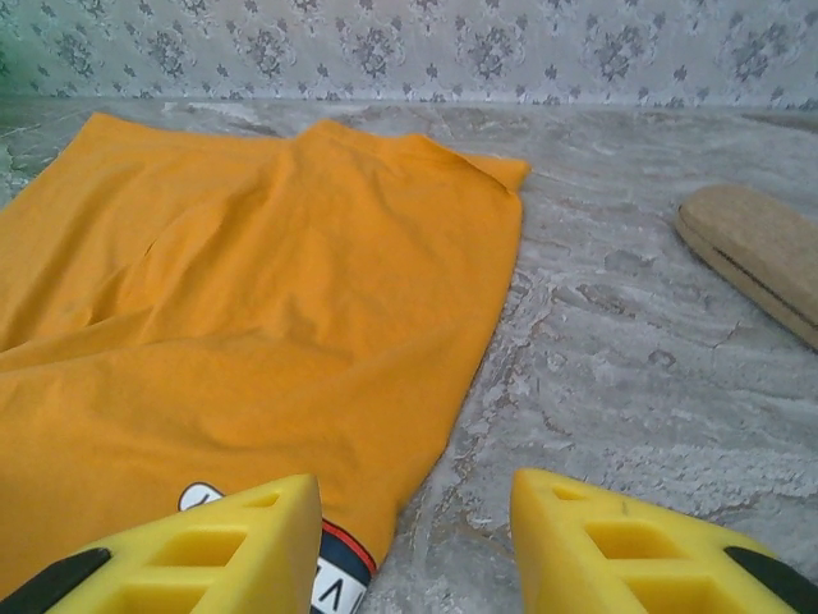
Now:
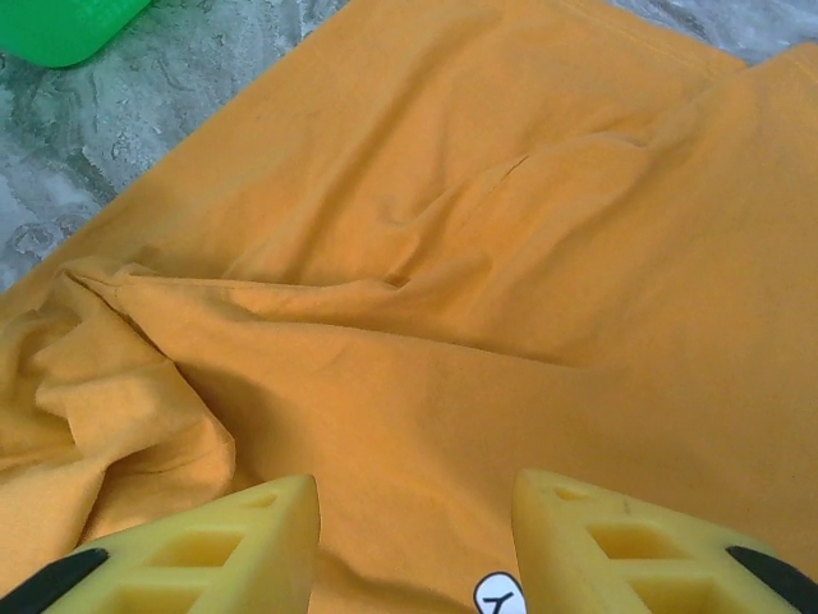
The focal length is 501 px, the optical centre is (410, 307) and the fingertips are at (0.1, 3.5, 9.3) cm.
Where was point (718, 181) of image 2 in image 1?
[283, 203]
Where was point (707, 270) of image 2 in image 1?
[294, 254]
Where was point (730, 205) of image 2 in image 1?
[295, 213]
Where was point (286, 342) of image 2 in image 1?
out of view
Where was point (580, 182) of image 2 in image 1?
[194, 235]
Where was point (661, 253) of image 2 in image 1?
[260, 255]
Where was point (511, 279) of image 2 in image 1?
[159, 309]
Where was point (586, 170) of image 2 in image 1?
[195, 227]
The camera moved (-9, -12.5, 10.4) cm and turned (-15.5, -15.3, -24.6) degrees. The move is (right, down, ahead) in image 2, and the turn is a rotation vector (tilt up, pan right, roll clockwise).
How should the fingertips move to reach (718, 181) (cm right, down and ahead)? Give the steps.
Same point in image 1: (283, 203)
Lens distortion: small
With the camera's turn undone = (283, 203) rotated by (15.5, 15.3, 24.6) degrees = (500, 37)
Parallax in x = 500 - 718 = -218 px
Pixels from centre = 500 - 410 = 90 px
Depth = (focal length * move right - pixels from centre * move ahead) / parallax = (501 * (-9) - 90 * 10.4) / (-218) = (-4509 - 936) / (-218) = -5445 / (-218) = 25.0 cm
Right of the camera ≈ 15.6 cm
Down from the camera ≈ -6.4 cm
From the fingertips = (right, down, depth) - fingertips = (15.6, -6.4, 25.0) - (0.1, 3.5, 9.3) = (15.5, -9.9, 15.7) cm
If I closed now, would that point be between the fingertips? no
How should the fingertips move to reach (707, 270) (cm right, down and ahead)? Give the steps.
Same point in image 1: (294, 254)
Lens distortion: small
With the camera's turn undone = (294, 254) rotated by (15.5, 15.3, 24.6) degrees = (487, 97)
Parallax in x = 487 - 707 = -220 px
Pixels from centre = 487 - 410 = 77 px
Depth = (focal length * move right - pixels from centre * move ahead) / parallax = (501 * (-9) - 77 * 10.4) / (-220) = (-4509 - 800.8) / (-220) = -5309.8 / (-220) = 24.1 cm
Right of the camera = (x - centre x) * depth / focal length = (707 - 410) * 24.1 / 501 = 14.3 cm
Down from the camera = (y - centre y) * depth / focal length = (270 - 307) * 24.1 / 501 = -1.8 cm
From the fingertips = (right, down, depth) - fingertips = (14.3, -1.8, 24.1) - (0.1, 3.5, 9.3) = (14.2, -5.3, 14.8) cm
If I closed now, would that point be between the fingertips? no
